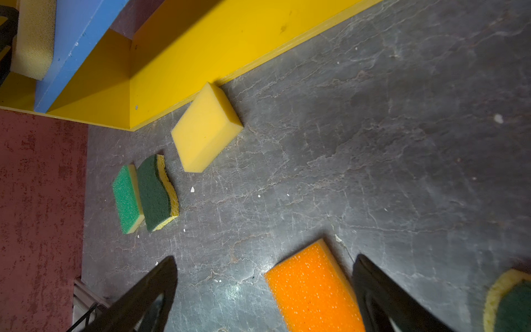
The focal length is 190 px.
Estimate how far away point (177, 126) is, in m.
0.273
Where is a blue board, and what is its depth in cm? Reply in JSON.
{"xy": [83, 17], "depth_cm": 16.7}
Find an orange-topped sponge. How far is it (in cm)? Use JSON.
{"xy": [310, 287], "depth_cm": 16.7}
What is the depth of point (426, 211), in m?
0.144
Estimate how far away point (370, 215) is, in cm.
16.4
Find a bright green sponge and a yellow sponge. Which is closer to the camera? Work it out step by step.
Bright green sponge: pixel (126, 182), depth: about 37.7 cm
Yellow sponge: pixel (209, 126), depth: about 23.7 cm
Comparison: 23.7 < 37.7
Closer: yellow sponge
